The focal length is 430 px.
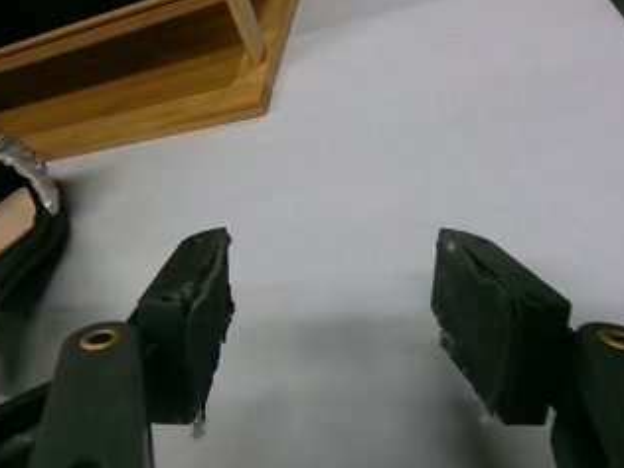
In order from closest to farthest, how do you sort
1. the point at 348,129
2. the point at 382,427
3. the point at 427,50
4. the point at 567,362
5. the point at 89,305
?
the point at 567,362, the point at 382,427, the point at 89,305, the point at 348,129, the point at 427,50

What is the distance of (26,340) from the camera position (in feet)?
0.537

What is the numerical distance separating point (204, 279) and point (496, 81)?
0.162 m

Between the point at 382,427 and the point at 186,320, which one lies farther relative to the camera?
the point at 382,427

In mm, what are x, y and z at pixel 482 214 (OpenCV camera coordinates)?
(57, -7, 144)

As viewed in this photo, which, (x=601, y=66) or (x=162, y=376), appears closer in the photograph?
(x=162, y=376)

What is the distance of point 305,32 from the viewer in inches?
10.48

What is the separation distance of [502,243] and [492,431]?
5.7 cm

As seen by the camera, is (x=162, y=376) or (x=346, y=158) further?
(x=346, y=158)

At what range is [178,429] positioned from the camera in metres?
0.124

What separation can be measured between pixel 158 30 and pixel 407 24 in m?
0.204

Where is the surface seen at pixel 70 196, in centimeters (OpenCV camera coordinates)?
(-13.0, -2.0, 22.3)

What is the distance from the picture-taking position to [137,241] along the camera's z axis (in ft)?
0.602

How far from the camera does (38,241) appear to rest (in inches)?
6.92

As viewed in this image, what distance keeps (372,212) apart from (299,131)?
0.066m

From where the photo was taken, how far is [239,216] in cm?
17.6

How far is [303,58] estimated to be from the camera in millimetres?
247

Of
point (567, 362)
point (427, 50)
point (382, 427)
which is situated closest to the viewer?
point (567, 362)

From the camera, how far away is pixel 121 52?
1.074 ft

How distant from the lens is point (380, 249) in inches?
5.77

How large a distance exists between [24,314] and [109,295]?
0.135 feet

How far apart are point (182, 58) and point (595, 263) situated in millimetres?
263

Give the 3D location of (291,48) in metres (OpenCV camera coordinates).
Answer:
(-0.013, -0.112, 0.258)
